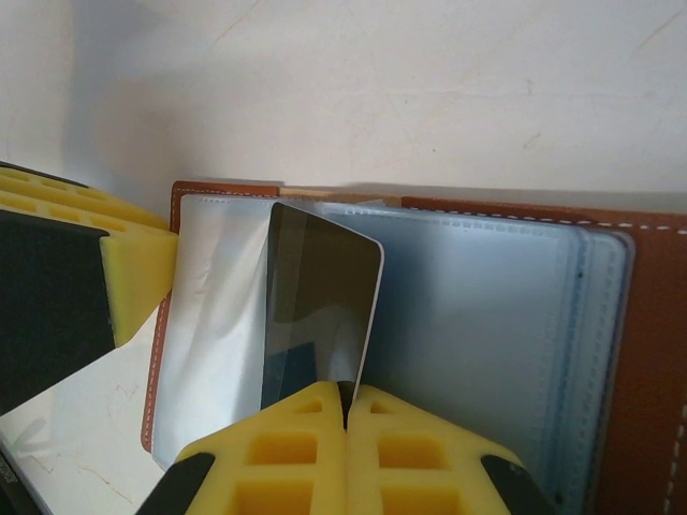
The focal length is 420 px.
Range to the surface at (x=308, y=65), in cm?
11.8 centimetres from the camera.
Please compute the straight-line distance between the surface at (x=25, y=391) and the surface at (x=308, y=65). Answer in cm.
roughly 11.8 centimetres
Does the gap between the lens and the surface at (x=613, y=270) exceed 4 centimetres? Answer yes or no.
Yes.
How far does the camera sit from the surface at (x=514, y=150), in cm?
Its depth is about 8.3 centimetres.
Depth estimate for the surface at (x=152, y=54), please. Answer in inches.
6.8 inches.
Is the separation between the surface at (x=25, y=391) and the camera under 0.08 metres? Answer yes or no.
No.
